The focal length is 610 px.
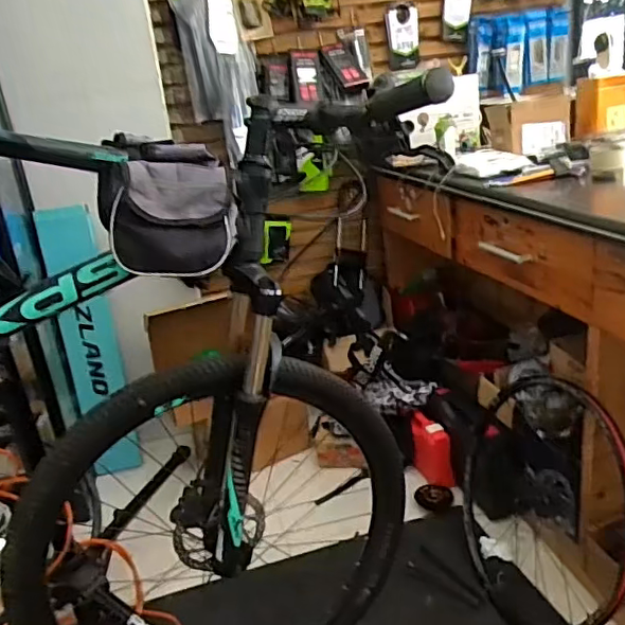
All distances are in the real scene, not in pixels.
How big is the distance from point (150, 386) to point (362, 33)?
1.816 meters

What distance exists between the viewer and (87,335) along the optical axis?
2.088m

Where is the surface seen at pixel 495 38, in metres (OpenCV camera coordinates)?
(0.658, -0.985, 2.198)

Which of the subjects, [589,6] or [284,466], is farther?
[589,6]

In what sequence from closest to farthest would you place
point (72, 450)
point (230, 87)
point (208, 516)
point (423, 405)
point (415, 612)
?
point (72, 450)
point (208, 516)
point (415, 612)
point (423, 405)
point (230, 87)

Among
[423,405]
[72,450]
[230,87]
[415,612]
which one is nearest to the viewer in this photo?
[72,450]

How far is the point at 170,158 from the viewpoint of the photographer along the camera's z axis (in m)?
0.804

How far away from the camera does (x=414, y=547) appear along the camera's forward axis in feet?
5.163

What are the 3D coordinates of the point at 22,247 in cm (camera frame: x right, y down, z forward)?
(-88.8, -20.0, 187.1)

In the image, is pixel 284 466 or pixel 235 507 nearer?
pixel 235 507

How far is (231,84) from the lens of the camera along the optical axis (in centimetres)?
212.8

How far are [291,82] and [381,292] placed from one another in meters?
0.828

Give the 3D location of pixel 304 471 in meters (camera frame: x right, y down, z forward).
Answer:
(-0.027, 0.537, 2.057)

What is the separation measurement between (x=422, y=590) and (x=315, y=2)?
1888mm

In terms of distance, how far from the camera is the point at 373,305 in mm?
2321

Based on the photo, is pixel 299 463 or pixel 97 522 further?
pixel 299 463

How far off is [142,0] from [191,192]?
1545 mm

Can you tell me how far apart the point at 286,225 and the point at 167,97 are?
2.006 feet

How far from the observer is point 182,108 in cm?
222.9

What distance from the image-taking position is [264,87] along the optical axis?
7.385ft

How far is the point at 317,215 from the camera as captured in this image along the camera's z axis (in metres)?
2.291

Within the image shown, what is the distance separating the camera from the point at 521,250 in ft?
4.517

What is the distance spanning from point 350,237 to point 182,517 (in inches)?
59.03
